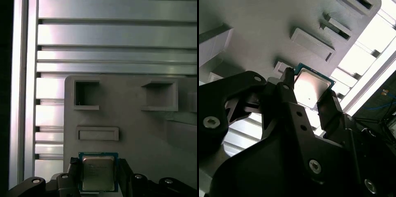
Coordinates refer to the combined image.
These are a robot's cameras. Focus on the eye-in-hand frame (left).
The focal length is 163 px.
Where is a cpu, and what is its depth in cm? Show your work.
Position in the image: (98, 173)
Edge pixels: (81, 172), (116, 172)
Size in the image = 116 - 81 = 35 px
True size ~ 3.2 cm
Depth = focal length * true size / size in the image = 163 * 3.2 / 35 = 14.9 cm
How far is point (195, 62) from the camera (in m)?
0.24
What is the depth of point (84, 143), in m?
0.23
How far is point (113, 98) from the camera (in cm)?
23.0
